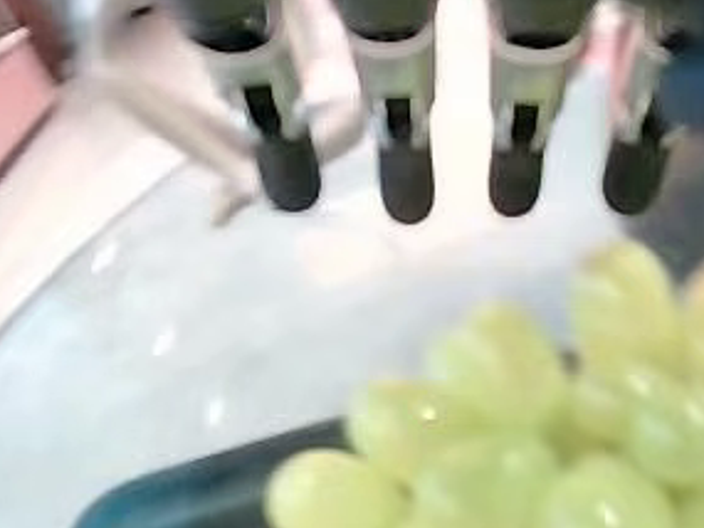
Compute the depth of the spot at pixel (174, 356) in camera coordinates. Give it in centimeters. 34.0 centimeters
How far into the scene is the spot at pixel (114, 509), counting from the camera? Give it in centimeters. 27.1 centimeters
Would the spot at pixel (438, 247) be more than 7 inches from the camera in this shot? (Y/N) Y
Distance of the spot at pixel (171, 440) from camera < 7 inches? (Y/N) N
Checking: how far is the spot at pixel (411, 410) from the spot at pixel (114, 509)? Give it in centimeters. 17.2 centimeters
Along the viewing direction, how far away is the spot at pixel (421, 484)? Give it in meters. 0.128 meters
